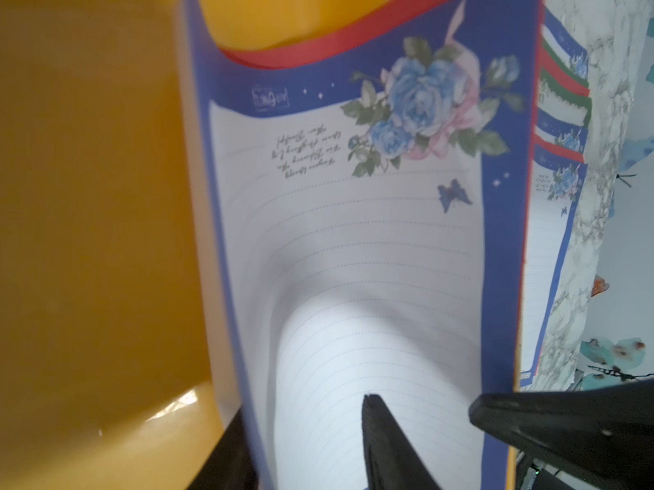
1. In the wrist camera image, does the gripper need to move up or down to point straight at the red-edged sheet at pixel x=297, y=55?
up
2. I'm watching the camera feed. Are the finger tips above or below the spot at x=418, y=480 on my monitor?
above
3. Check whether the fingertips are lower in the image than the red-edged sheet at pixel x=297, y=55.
yes
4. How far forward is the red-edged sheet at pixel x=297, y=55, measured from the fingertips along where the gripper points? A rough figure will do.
61 mm
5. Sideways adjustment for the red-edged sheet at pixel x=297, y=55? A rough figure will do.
left by 5 mm
